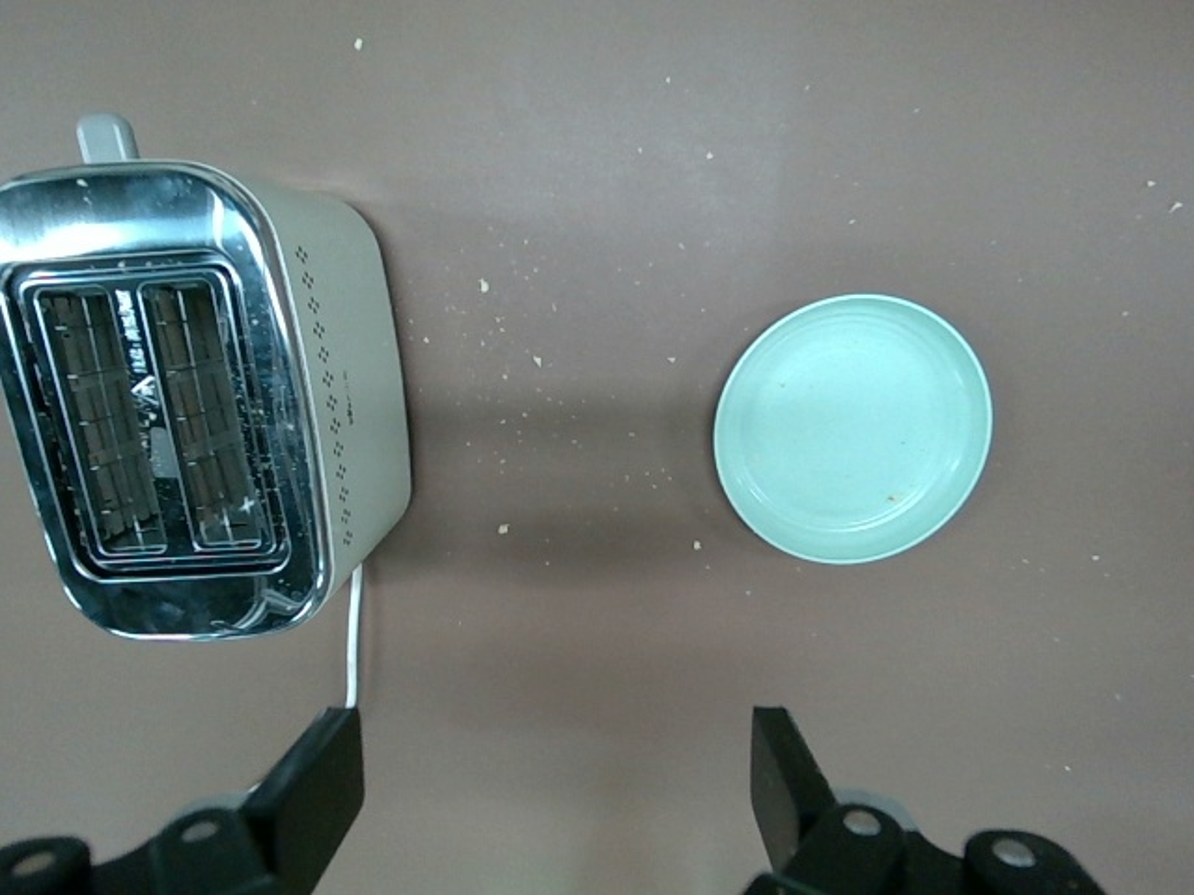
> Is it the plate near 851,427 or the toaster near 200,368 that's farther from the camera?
The plate is further.
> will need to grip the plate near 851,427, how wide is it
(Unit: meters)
Looks like 0.199 m.
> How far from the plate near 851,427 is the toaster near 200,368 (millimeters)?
I'd say 429 mm.
